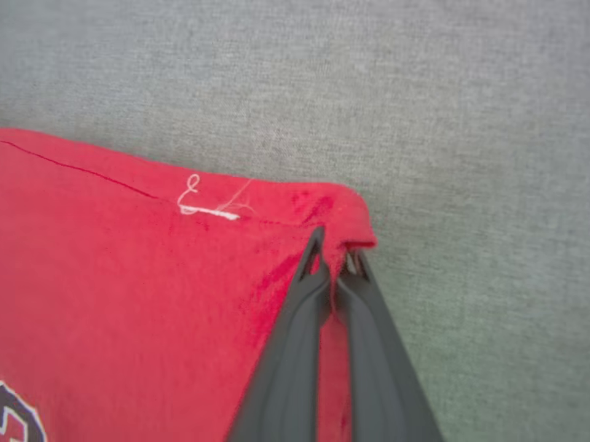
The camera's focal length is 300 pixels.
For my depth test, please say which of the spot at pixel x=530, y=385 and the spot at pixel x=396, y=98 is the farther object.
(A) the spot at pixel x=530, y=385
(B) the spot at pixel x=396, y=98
B
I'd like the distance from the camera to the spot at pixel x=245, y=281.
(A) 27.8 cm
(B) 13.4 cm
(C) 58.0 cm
B
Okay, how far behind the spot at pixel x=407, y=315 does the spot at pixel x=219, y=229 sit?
2.5 cm
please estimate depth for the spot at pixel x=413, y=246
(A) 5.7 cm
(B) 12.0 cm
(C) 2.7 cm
B
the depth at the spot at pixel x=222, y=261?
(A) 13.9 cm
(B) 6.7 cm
A
